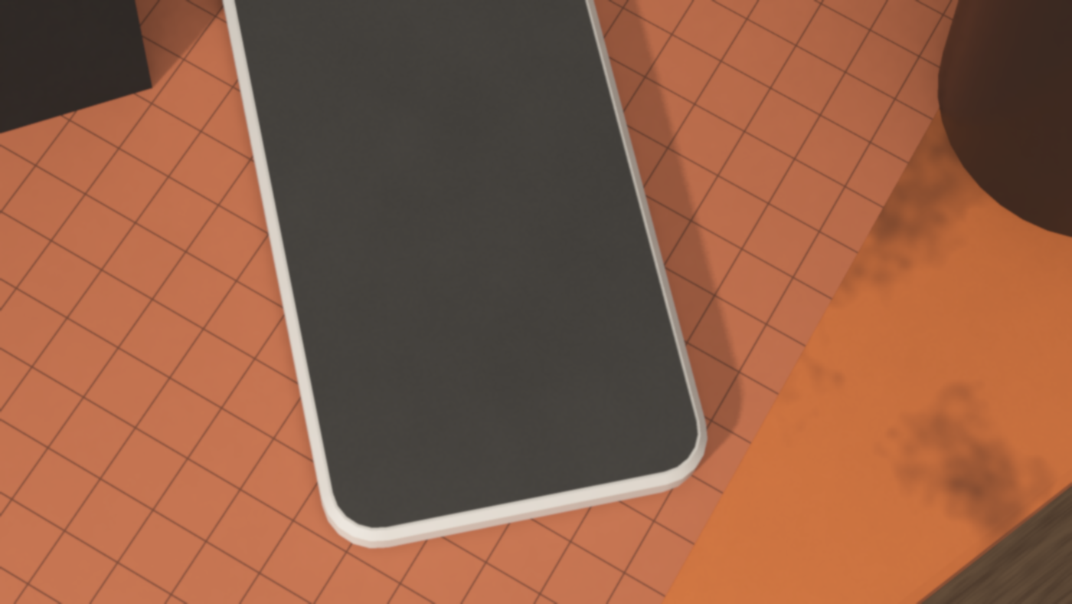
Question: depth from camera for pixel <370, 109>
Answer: From where the picture was taken, pixel <370, 109> is about 40.6 cm away.

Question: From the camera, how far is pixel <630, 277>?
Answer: The distance from the camera to pixel <630, 277> is 39.8 cm.

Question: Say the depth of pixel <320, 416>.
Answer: The distance between the lens and pixel <320, 416> is 38.3 cm.

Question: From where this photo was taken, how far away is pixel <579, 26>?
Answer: Pixel <579, 26> lies at roughly 41.6 cm from the camera.

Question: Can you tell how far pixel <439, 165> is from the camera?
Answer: Judging by eye, pixel <439, 165> is 40.3 cm from the camera.

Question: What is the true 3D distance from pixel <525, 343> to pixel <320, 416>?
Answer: A straight line from pixel <525, 343> to pixel <320, 416> would be 4.1 cm long.

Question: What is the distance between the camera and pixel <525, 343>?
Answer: Pixel <525, 343> is at a depth of 39.2 cm.

